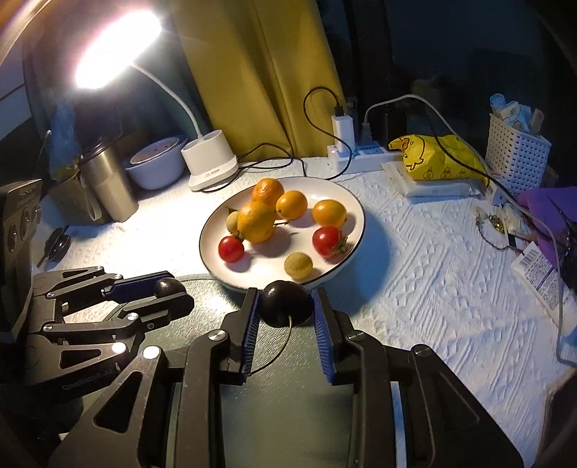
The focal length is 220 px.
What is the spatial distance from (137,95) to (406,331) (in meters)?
0.656

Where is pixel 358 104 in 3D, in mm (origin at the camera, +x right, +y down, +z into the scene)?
(134, -242, 345)

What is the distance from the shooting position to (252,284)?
0.202 meters

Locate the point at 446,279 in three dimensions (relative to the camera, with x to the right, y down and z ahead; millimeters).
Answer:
(151, 42, 166)

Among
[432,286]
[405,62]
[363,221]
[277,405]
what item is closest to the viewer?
[277,405]

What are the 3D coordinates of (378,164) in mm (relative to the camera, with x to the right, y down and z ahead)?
(146, -113, 320)

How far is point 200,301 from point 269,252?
8.8 centimetres

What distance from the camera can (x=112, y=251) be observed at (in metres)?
0.292

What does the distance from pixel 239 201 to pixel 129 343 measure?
0.227 meters

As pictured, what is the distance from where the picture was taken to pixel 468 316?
13.3 cm

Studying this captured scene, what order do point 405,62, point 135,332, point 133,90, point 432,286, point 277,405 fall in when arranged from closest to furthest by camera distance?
point 135,332 → point 277,405 → point 432,286 → point 405,62 → point 133,90

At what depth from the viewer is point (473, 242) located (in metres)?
0.184

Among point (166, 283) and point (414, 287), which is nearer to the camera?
point (166, 283)

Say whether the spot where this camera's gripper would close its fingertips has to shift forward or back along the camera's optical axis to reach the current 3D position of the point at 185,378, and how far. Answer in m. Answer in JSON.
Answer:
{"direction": "back", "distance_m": 0.077}

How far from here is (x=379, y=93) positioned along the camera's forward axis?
322 mm

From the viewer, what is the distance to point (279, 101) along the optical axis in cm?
33.9

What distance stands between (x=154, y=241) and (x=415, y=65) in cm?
57.0

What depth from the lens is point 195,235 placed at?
0.934 ft

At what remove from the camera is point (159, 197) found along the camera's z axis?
15.52 inches

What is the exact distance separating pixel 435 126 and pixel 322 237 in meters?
0.283

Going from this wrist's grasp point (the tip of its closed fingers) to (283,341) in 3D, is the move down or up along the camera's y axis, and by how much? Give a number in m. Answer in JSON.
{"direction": "down", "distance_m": 0.047}

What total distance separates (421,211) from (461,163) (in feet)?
0.272

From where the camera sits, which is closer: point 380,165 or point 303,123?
point 380,165

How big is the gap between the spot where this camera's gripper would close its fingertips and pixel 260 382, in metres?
0.075

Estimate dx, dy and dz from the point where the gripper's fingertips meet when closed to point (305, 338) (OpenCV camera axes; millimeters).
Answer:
(14, 43, 30)

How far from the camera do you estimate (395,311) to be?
16.1 centimetres
